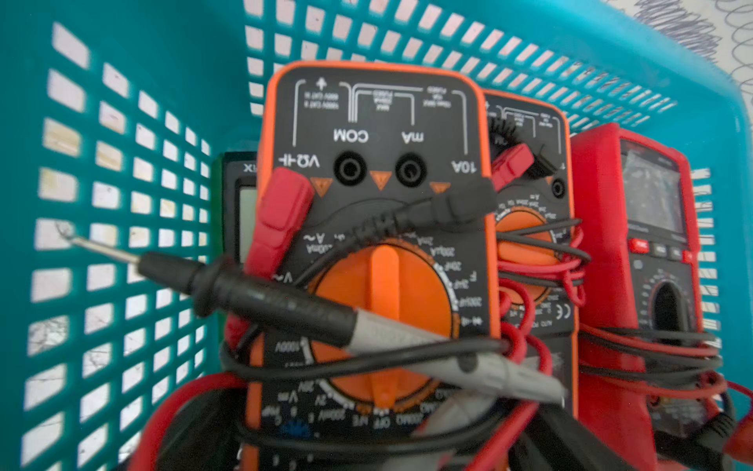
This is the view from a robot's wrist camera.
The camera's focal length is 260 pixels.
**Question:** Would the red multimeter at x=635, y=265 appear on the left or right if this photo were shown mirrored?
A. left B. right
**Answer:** A

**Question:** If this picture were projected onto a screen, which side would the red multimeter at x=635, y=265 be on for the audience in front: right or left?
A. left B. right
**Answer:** B

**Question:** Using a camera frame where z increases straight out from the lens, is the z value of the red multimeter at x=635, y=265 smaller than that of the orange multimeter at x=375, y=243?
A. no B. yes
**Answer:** A

